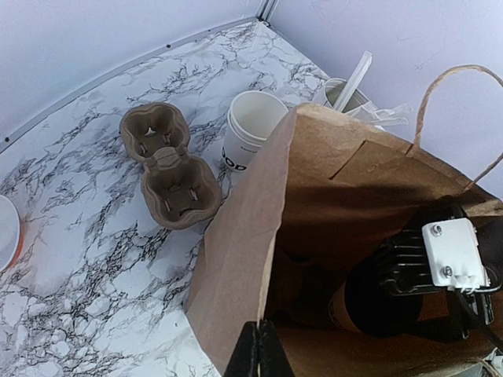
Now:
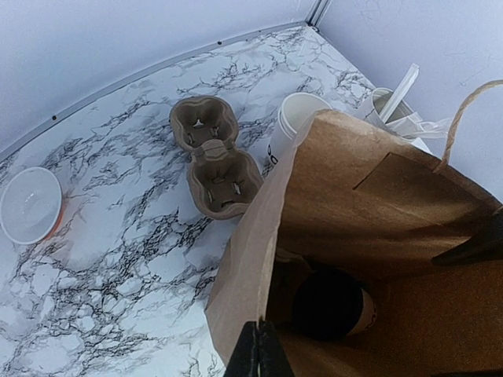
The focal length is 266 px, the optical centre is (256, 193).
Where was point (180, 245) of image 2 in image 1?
[142, 259]
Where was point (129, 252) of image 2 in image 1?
[93, 271]
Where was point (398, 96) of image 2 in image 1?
[353, 86]
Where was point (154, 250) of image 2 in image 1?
[117, 267]
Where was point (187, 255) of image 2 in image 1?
[151, 268]
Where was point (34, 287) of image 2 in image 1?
[6, 317]
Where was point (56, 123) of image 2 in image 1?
[9, 145]
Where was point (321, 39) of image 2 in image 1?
[273, 33]
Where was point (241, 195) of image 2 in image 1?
[199, 201]
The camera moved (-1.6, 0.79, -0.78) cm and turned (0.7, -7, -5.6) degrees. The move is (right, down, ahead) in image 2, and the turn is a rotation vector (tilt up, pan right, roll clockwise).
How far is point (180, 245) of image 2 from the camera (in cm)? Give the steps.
Same point in image 1: (142, 259)
Lens distortion: too large to triangulate
Estimated depth ≈ 37.6 cm
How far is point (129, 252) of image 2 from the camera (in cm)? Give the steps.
Same point in image 1: (93, 271)
Lens distortion: too large to triangulate
Estimated depth ≈ 35.3 cm
